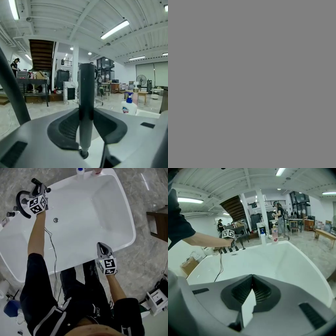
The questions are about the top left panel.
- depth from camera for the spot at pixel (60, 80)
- That's 90.6 inches.
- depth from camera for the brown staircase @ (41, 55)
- That's 96.7 inches.
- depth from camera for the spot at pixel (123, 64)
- That's 180.9 inches.
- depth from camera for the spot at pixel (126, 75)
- That's 184.0 inches.
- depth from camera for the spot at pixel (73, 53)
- That's 91.4 inches.
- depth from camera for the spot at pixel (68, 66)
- That's 306.2 inches.
